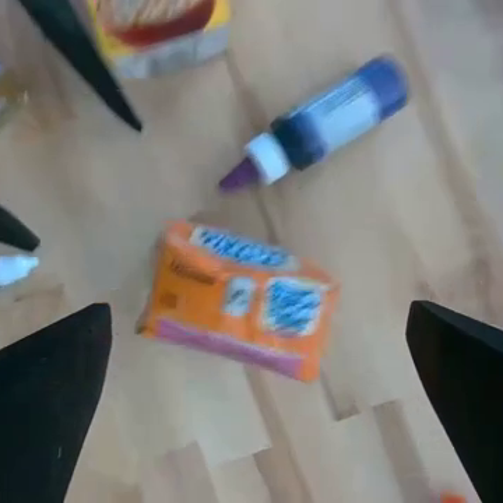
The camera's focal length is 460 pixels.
To line the hand up with the purple bottle, how far left or right, and how far up or down? Reply in plain English.
To aim the arm at the purple bottle, jog it 4.1 cm right and 3.1 cm up.

Gripper pointing at the orange box at (241, 306) with under 4 cm of offset from its axis?
Yes

What's the depth of the orange box at (241, 306) in this frame? Reply in plain English.
Looking through the camera, the orange box at (241, 306) is about 15.8 cm away.

The purple bottle: still ahead of the fingertips after they advance 7 cm in the direction they face?
Yes

